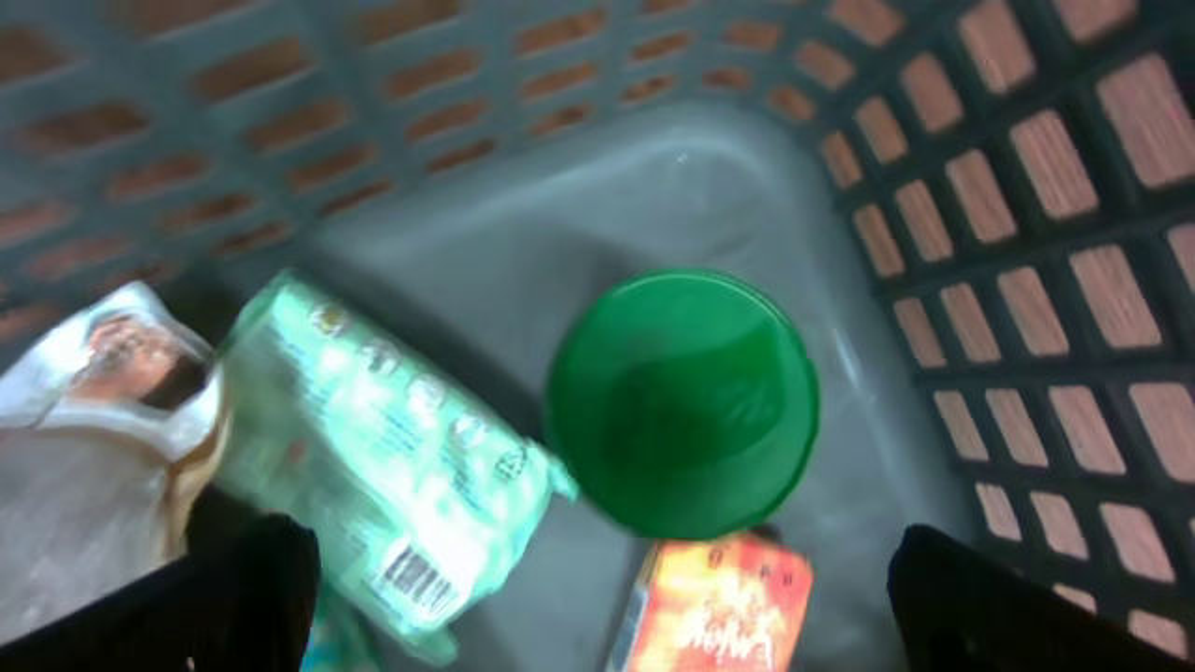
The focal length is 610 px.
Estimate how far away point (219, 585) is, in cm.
7.5
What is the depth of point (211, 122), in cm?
13.8
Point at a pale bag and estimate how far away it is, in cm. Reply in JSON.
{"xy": [103, 404], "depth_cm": 16.0}
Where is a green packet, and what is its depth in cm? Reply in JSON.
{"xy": [402, 467], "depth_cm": 19.4}
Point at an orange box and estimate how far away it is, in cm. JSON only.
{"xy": [719, 600], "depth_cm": 19.6}
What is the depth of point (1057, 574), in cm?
19.1
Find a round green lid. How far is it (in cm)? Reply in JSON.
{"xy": [682, 404], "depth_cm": 14.4}
